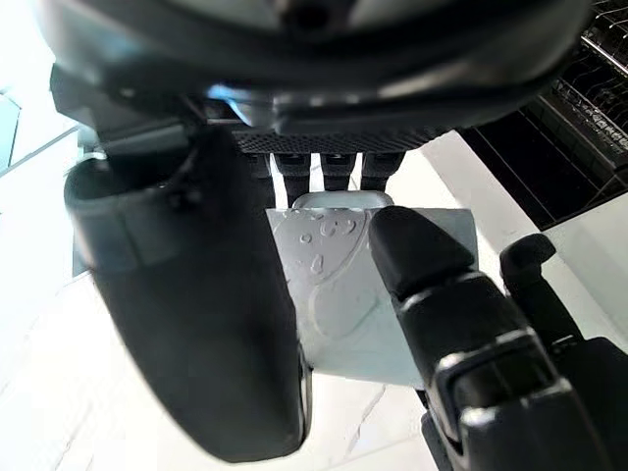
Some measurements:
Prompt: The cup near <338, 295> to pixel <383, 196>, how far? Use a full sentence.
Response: The direct distance between the cup near <338, 295> and pixel <383, 196> works out to 5.8 cm.

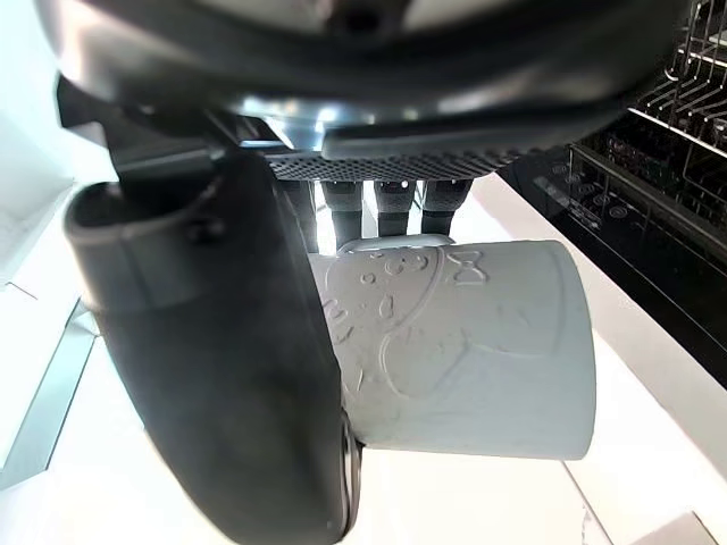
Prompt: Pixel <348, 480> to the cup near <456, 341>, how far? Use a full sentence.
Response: The direct distance between pixel <348, 480> and the cup near <456, 341> works out to 4.3 cm.

